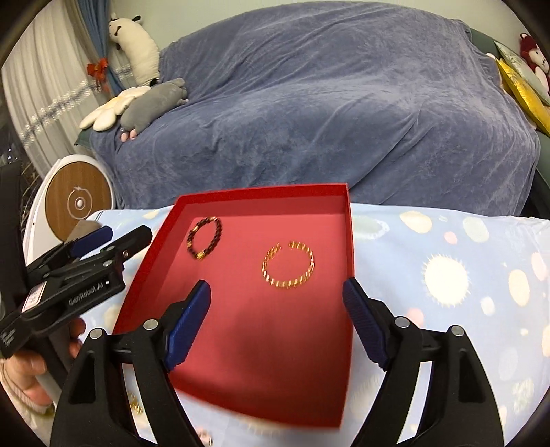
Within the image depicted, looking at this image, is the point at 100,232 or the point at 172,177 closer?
the point at 100,232

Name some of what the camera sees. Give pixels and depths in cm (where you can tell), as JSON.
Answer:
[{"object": "gold chain bracelet", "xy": [288, 263]}, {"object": "red box", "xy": [157, 242], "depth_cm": 25.1}]

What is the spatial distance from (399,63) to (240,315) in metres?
1.086

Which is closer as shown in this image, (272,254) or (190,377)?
(190,377)

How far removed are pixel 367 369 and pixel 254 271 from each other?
16.3 centimetres

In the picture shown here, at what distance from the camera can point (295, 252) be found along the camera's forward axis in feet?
0.799

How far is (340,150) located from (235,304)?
54.9 centimetres

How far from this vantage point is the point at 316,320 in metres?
0.187

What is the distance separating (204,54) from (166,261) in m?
1.319

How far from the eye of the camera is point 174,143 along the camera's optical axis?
746 millimetres

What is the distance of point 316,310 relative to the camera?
19.3 cm

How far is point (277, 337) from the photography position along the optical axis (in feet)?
0.603

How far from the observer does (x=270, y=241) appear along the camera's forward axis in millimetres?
263

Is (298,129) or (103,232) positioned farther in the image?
(298,129)

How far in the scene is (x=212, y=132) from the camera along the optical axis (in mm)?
692

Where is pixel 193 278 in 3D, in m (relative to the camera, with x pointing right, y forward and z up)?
(-0.104, 0.251, -0.071)

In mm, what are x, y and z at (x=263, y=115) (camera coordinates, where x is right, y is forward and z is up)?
(-39, 626, 351)

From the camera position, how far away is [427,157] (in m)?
0.516
